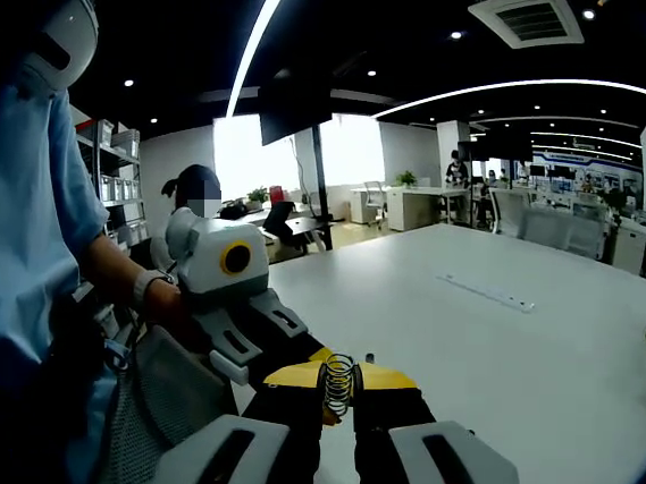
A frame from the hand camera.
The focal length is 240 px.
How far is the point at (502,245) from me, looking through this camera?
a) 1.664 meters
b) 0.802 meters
b
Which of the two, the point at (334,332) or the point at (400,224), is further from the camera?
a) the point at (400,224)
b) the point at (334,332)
a
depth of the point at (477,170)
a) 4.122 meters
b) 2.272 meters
a
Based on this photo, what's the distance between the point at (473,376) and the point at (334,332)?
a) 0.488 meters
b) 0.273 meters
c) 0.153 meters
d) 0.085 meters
b
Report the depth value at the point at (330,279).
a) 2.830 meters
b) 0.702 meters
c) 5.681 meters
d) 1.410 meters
b
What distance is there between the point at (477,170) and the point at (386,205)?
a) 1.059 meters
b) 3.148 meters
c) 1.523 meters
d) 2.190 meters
d
